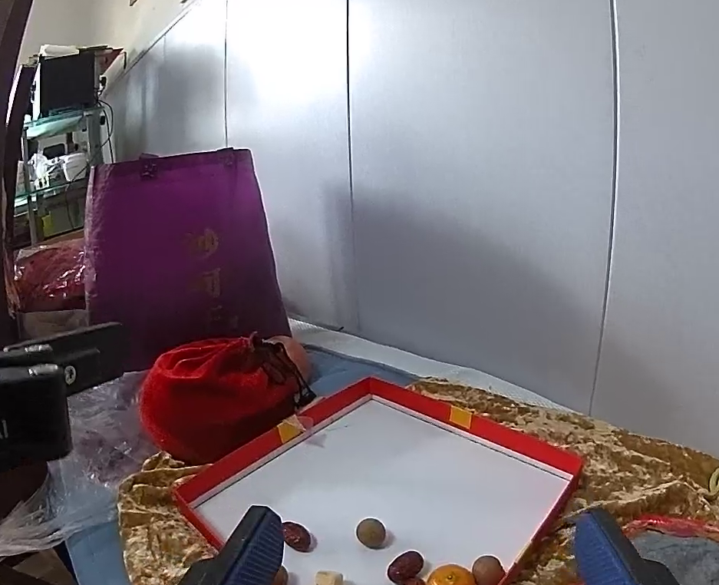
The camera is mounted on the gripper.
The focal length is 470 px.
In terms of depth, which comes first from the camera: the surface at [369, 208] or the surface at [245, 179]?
The surface at [245, 179]

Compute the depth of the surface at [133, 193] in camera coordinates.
0.487 m

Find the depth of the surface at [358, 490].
0.384 m

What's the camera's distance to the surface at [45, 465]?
0.407 m

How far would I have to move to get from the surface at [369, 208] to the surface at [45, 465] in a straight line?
0.538 m

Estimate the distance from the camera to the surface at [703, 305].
0.365 m

